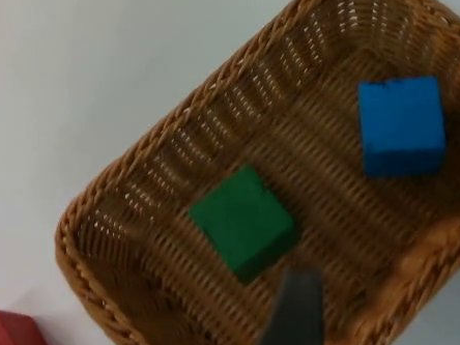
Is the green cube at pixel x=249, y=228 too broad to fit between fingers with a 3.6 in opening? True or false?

false

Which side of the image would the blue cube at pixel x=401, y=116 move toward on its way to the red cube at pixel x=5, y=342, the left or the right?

left

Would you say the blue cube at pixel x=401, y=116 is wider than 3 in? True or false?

false

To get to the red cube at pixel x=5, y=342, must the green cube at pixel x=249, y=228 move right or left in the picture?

left

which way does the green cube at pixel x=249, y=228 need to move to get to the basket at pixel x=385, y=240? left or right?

right

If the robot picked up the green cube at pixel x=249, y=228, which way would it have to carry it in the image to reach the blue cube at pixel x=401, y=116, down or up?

up

